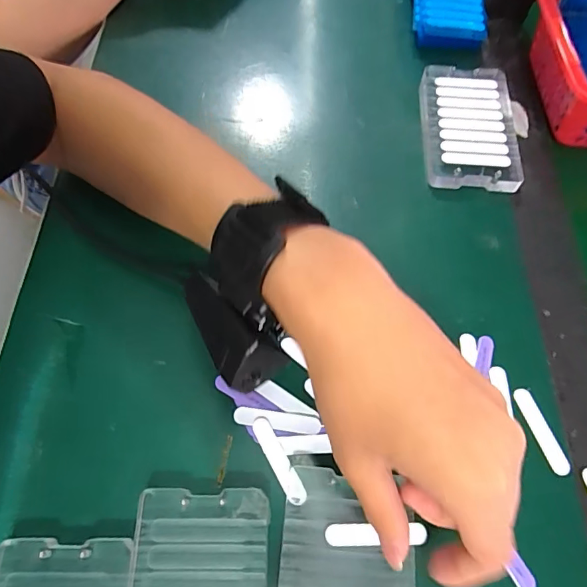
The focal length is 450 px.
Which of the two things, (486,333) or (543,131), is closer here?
(486,333)

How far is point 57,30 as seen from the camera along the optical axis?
0.423m

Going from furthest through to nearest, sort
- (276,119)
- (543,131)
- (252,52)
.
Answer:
(276,119), (252,52), (543,131)

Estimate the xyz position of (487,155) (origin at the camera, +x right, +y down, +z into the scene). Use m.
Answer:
(0.148, -0.105, 0.346)

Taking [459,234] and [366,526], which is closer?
[366,526]

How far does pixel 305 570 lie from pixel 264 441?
0.223 ft

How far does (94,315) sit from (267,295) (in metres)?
0.149

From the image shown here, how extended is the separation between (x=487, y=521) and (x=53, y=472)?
227mm

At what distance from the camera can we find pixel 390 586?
22.6 cm

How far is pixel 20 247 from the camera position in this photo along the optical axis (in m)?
1.228

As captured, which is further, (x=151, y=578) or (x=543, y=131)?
(x=543, y=131)

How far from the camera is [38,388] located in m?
0.276

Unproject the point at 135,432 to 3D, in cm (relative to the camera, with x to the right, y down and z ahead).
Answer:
(-9.3, 8.2, 26.7)

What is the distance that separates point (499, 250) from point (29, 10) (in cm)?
45.7

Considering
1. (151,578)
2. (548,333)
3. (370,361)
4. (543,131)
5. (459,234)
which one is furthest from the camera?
(543,131)

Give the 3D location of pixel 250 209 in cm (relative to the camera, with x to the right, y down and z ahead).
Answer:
(-2.0, -3.8, 20.7)

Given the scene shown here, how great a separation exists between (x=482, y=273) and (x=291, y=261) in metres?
0.178

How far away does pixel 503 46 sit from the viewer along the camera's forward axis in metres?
0.423

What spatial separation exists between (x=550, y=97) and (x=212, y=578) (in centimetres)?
42.1

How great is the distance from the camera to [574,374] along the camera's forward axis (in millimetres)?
285

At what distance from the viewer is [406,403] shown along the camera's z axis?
17.6 cm

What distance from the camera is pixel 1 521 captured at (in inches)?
9.70

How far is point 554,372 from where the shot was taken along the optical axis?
28.6cm
